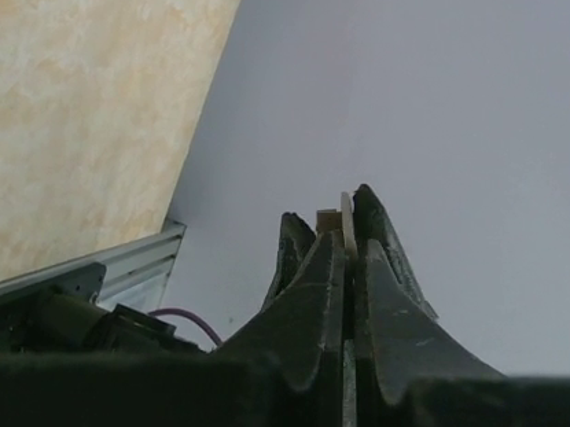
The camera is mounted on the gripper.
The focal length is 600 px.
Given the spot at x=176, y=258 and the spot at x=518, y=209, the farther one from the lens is the spot at x=176, y=258.
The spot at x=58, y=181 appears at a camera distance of 51.6 cm.
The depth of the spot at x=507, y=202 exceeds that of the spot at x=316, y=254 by 60.9 cm.
